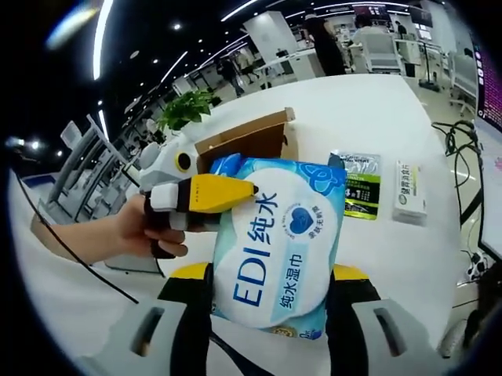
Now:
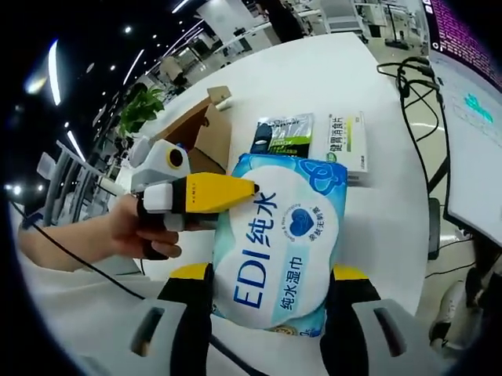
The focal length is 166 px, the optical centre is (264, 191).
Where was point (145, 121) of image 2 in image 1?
[189, 121]
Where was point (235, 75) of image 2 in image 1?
[290, 99]
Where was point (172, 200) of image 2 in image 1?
moved
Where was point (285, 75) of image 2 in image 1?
[347, 111]
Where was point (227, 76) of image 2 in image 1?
[279, 98]
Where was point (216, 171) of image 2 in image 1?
hidden
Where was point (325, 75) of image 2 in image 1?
[385, 119]
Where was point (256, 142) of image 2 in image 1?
hidden
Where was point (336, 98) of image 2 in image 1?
[397, 144]
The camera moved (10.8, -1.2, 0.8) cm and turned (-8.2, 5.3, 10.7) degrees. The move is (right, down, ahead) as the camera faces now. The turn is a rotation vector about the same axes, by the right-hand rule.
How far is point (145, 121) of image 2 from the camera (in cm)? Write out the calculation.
Match in image 1: (189, 121)
Lens distortion: too large to triangulate
Estimated depth ≈ 71.0 cm
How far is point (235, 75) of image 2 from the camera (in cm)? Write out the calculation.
Match in image 1: (290, 99)
Lens distortion: too large to triangulate
Estimated depth ≈ 62.7 cm
